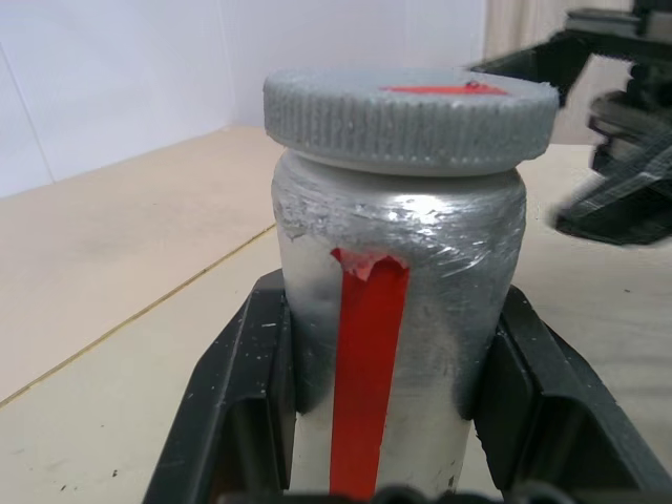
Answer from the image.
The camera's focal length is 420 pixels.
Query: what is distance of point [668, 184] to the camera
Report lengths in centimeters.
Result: I'd estimate 7.4 centimeters.
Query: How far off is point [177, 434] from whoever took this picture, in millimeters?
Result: 58 millimeters.
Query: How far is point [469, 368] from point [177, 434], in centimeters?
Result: Roughly 4.6 centimeters.
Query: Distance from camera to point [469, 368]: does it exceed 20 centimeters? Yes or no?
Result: No.
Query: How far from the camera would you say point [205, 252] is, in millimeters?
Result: The depth is 356 millimeters.
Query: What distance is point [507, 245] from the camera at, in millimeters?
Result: Depth: 62 millimeters.
